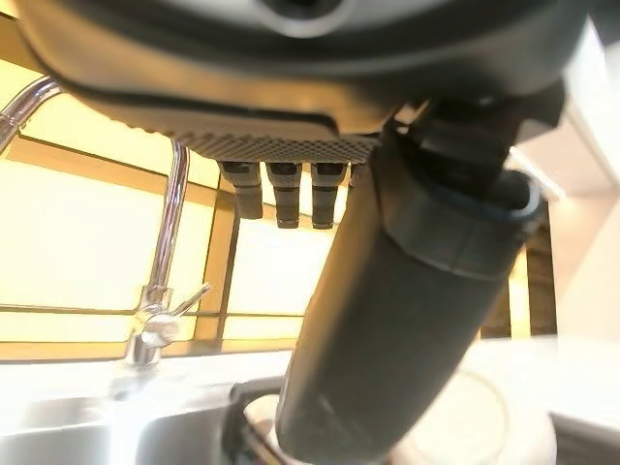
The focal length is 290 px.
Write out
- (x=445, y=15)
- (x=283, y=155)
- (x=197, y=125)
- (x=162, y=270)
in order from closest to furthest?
(x=445, y=15) < (x=197, y=125) < (x=283, y=155) < (x=162, y=270)

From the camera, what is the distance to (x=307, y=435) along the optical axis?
0.083 m

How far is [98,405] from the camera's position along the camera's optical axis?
314 millimetres

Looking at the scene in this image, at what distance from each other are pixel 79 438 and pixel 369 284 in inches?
15.26

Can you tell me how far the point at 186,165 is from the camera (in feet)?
1.598

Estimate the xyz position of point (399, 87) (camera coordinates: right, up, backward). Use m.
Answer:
(0.013, 0.027, -0.049)

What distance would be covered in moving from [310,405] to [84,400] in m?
0.357

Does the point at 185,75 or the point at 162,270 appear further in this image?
the point at 162,270

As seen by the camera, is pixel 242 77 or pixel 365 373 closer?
pixel 242 77

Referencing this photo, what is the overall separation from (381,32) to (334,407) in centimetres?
7.8

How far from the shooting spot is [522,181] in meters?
0.053

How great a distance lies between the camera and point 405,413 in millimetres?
72

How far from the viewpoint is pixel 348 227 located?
0.212 ft

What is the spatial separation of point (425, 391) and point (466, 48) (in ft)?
0.221

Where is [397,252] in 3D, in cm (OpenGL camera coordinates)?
(1.5, -0.1, -5.6)

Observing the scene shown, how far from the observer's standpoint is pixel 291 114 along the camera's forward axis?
0.188ft

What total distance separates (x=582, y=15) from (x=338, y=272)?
0.056 metres

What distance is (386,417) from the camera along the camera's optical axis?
72mm

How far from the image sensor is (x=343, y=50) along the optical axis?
43 millimetres

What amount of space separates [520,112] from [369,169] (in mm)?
28

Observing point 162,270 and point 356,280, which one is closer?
point 356,280

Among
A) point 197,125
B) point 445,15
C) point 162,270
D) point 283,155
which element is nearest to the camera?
point 445,15

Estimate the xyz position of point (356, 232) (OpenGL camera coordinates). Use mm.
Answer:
(7, 3, -62)
